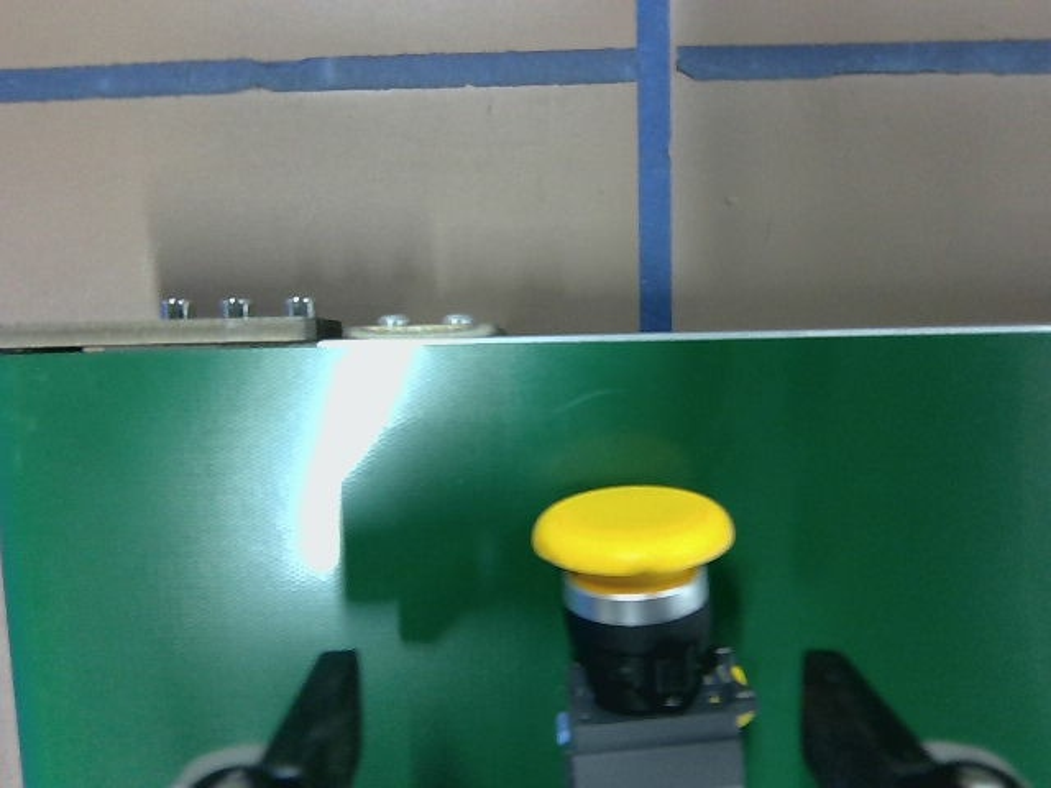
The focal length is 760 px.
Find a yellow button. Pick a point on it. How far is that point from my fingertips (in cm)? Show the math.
Where the fingertips would meet: at (588, 670), depth ≈ 16.0 cm
Yellow button: at (614, 532), depth ≈ 15.5 cm
Forward = object depth − fingertip depth = 15.5 − 16.0 = -0.5 cm
Right of the fingertips ≈ 0.5 cm
Down from the fingertips ≈ -3.0 cm
Total distance = √(forward² + right² + down²) = √((-0.5)² + 0.5² + (-3.0)²) = 3.1 cm
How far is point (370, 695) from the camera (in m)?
0.181
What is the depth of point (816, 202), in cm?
23.4
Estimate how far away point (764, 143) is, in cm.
23.3
